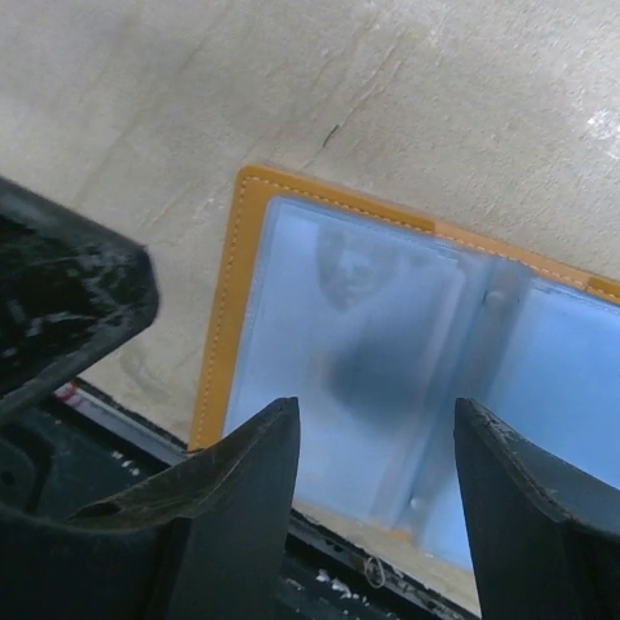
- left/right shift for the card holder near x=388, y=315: right 0.4 centimeters
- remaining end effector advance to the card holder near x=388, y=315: 2.6 centimeters
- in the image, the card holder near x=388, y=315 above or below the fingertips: above
